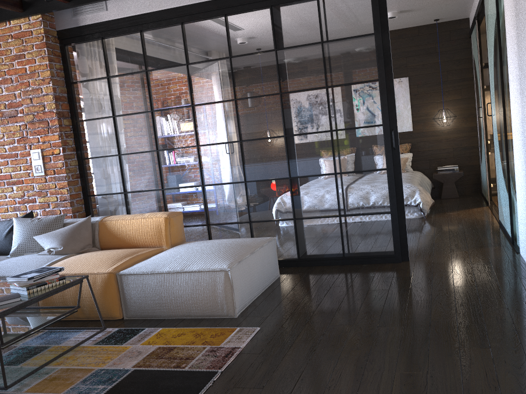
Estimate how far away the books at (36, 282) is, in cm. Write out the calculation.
Edge pixels: (10, 284), (59, 276)
Real size ~ 31.3 cm
Apparent size = sqrt((59 - 10)**2 + (284 - 276)**2) = 50 px
Focal length ~ 520 px
Distance = focal length * real size / apparent size = 520 * 31.3 / 50 = 325.5 cm
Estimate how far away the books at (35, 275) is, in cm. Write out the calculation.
Edge pixels: (9, 282), (63, 267)
Real size ~ 34.9 cm
Apparent size = sqrt((63 - 9)**2 + (282 - 267)**2) = 56 px
Distance = focal length * real size / apparent size = 520 * 34.9 / 56 = 324.1 cm
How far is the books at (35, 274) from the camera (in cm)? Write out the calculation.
Edge pixels: (9, 281), (62, 266)
Real size ~ 33.6 cm
Apparent size = sqrt((62 - 9)**2 + (281 - 266)**2) = 55 px
Distance = focal length * real size / apparent size = 520 * 33.6 / 55 = 317.7 cm
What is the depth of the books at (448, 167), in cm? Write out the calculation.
Edge pixels: (437, 168), (458, 166)
Real size ~ 32.8 cm
Apparent size = sqrt((458 - 437)**2 + (168 - 166)**2) = 21 px
Distance = focal length * real size / apparent size = 520 * 32.8 / 21 = 812.2 cm
